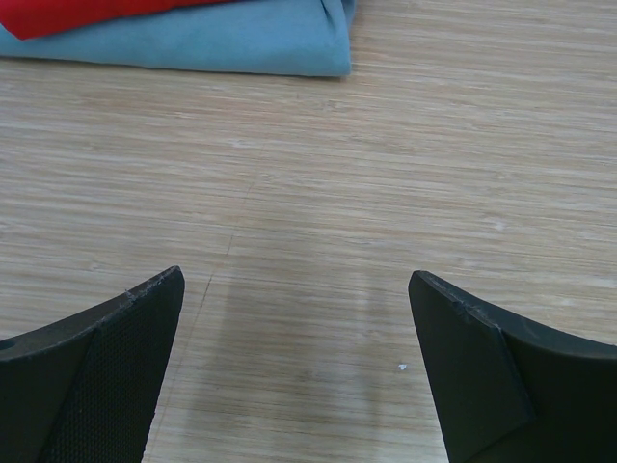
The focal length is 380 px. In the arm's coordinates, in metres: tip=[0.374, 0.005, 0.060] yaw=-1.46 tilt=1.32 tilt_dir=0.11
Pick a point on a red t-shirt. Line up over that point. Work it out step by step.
Red t-shirt: pixel (26, 18)
Where the gripper would land: (302, 309)
Error right in the picture: about -0.160 m
Error up in the picture: about 0.161 m
Picture right, in the arm's axes = (cos(yaw), sin(yaw)) = (cos(-1.46), sin(-1.46)) = (0.111, -0.994)
Picture up, in the arm's axes = (-sin(yaw), cos(yaw)) = (0.994, 0.111)
Move = error right * picture right + error up * picture up = -0.160 * (0.111, -0.994) + 0.161 * (0.994, 0.111) = (0.142, 0.177) m
Target = tip + move = (0.374, 0.005) + (0.142, 0.177) = (0.516, 0.182) m
Distance to move = sqrt(0.142^2 + 0.177^2) = 0.227 m
Already lined up (within 0.02 m)? 0.227 >= 0.02, so no
